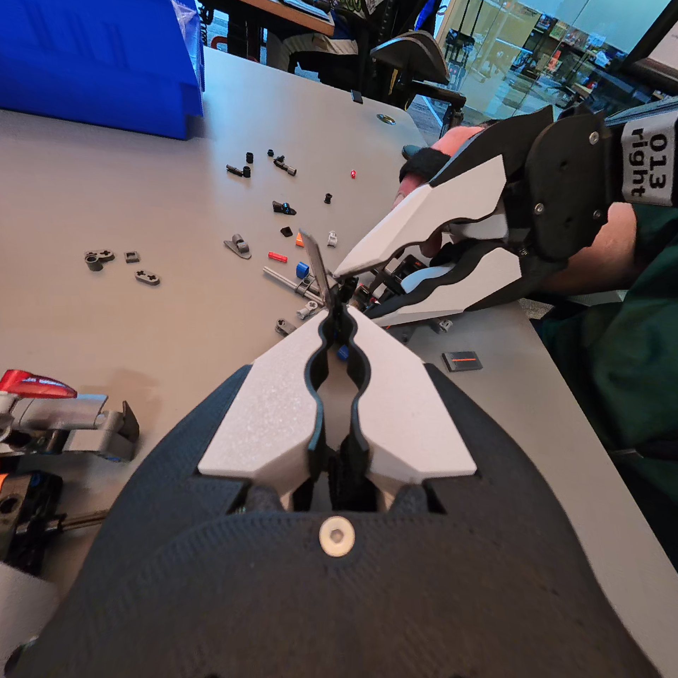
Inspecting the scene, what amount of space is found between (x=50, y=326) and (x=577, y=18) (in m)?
4.817

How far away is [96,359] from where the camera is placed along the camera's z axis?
6.18 inches

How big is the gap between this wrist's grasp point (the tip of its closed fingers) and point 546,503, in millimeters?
114

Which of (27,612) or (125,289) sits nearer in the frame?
(27,612)

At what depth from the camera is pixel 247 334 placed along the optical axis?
0.191 metres

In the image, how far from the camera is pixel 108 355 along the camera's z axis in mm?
160

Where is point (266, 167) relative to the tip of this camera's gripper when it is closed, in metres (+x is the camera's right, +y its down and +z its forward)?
(-0.078, -0.170, 0.157)

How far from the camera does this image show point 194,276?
205mm

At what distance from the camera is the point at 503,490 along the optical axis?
0.060 meters

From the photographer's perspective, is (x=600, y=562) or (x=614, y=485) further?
(x=614, y=485)

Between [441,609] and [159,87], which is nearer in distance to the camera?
[441,609]

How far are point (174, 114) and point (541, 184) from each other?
31.6 cm

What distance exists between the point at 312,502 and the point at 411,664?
122mm

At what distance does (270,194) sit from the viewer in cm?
28.4

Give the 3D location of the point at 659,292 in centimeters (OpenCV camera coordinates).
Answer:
(28.8, -4.2, 25.5)

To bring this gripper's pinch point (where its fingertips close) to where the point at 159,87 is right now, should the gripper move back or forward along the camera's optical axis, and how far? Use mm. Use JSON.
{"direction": "forward", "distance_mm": 97}

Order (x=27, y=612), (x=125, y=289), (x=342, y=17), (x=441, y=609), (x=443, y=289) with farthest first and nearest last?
(x=342, y=17)
(x=125, y=289)
(x=443, y=289)
(x=27, y=612)
(x=441, y=609)

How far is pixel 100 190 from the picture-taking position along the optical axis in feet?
0.737

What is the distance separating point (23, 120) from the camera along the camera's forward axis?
24.3 centimetres

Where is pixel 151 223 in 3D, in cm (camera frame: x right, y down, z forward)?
(-14.6, -9.0, 22.1)

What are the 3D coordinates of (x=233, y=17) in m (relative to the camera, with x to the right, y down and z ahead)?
(-0.419, -1.281, 1.132)

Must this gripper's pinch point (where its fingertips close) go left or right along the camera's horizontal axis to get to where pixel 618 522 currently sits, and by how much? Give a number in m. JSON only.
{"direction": "right", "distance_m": 0.188}

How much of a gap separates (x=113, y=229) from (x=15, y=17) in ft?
0.523

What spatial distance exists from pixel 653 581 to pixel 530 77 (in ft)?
17.212

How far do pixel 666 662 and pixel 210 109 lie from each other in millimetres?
589

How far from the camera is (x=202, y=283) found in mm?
204

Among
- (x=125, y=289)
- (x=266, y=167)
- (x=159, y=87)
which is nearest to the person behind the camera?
(x=125, y=289)
